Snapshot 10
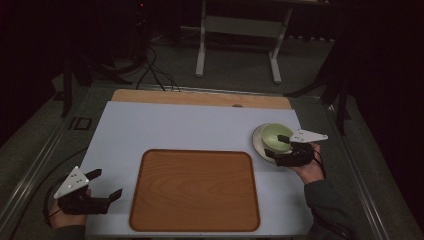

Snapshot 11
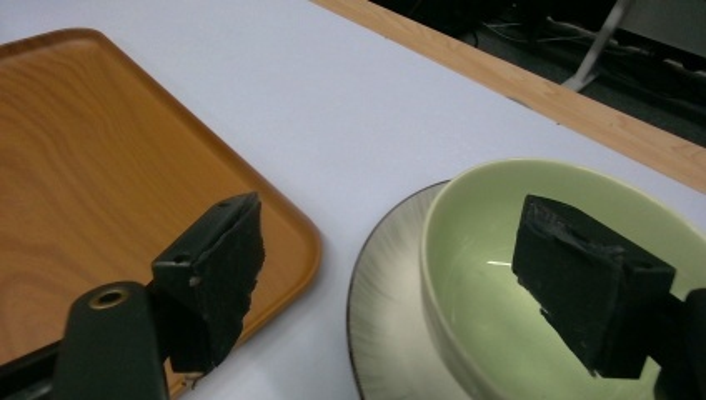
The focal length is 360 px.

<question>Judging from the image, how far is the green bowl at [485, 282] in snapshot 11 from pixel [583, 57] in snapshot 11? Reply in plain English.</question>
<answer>183 cm</answer>
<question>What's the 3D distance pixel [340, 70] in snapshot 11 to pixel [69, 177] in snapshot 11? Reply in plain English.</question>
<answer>Just about 24 cm.</answer>
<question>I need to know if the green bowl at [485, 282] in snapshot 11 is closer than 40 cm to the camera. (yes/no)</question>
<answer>yes</answer>
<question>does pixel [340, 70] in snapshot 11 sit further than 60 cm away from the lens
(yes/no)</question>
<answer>no</answer>
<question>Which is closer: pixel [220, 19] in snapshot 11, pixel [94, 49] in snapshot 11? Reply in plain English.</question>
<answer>Pixel [94, 49] in snapshot 11 is in front.</answer>
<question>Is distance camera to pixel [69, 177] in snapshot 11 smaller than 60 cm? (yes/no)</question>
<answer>yes</answer>
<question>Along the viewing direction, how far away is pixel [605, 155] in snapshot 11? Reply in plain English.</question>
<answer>29 cm, roughly.</answer>
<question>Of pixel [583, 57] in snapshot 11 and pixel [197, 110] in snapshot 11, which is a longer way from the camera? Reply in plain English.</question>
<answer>Pixel [583, 57] in snapshot 11 is more distant.</answer>
